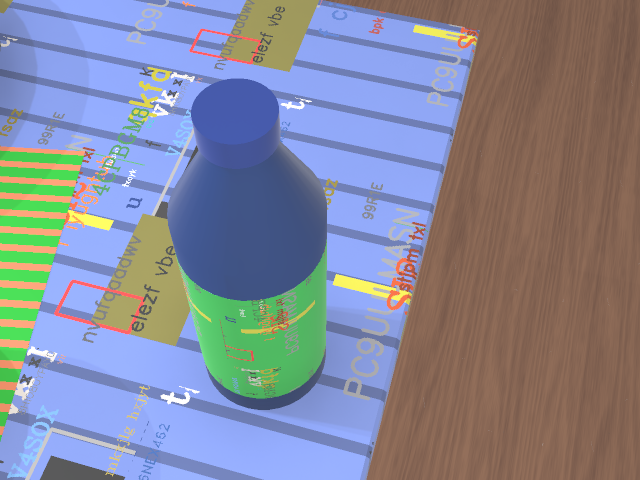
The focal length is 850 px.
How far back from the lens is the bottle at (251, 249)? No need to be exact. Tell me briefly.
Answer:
31 cm, roughly.
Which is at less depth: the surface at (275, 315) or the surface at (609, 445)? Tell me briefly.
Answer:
The surface at (275, 315) is nearer the lens.
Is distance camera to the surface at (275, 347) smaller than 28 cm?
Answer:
no
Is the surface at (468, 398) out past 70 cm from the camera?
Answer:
yes
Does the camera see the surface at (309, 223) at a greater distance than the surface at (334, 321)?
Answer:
no
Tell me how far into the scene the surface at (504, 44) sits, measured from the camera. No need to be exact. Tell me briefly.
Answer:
Its depth is about 179 cm.
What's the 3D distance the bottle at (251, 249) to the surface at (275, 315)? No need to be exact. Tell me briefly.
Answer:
Close to 5 cm.
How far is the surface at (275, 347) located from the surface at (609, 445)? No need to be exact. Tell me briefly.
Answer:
Approximately 108 cm.
